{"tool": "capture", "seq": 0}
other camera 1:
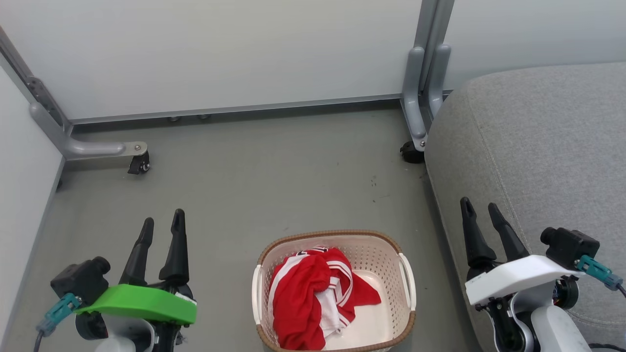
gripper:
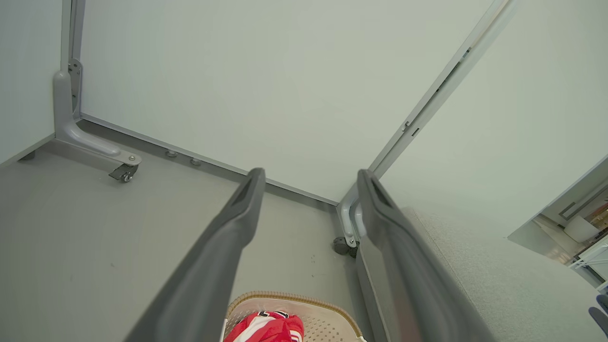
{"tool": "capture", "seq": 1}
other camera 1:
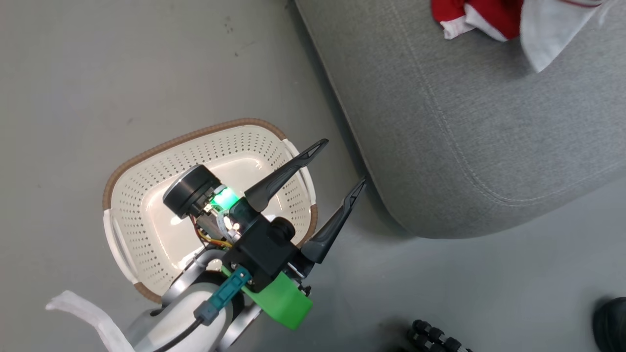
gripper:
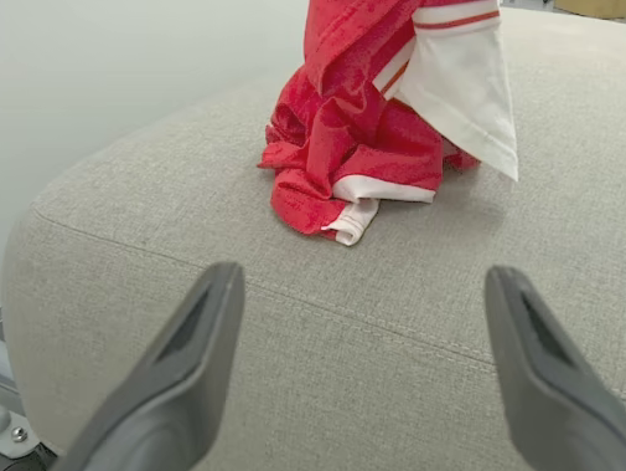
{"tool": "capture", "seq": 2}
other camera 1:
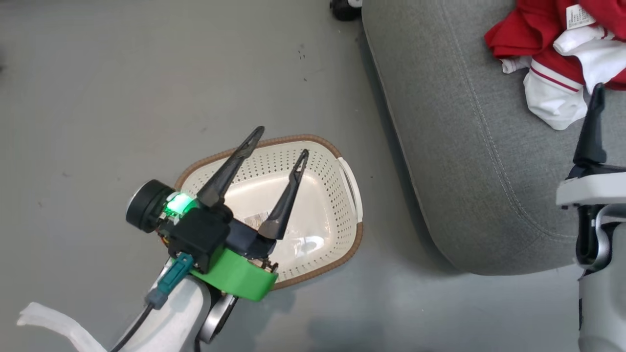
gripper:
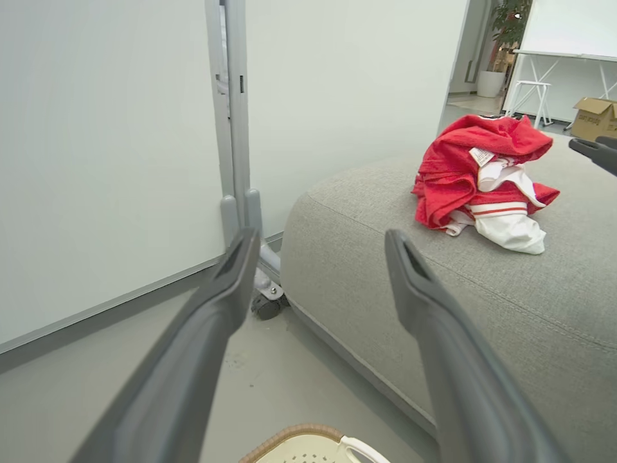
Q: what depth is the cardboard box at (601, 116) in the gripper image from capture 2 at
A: I'd say 109.0 inches.
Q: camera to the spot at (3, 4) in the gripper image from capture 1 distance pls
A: Close to 27.2 inches.
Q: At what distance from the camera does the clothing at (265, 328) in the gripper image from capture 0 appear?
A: 16.3 inches, roughly.
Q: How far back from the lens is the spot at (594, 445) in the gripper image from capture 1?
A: Its depth is about 2.8 inches.
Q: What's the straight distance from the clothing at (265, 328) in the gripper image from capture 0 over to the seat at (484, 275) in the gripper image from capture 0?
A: That's roughly 19.1 inches.
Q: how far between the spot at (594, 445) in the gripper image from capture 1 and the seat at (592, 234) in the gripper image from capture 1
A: Around 14.1 inches, point to point.
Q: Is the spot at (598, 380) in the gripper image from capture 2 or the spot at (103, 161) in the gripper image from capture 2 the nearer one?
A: It looks like the spot at (598, 380) in the gripper image from capture 2 is nearer.
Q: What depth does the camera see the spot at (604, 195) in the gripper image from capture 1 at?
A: Maybe 17.3 inches.
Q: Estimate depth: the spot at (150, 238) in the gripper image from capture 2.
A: Looks like 26.0 inches.
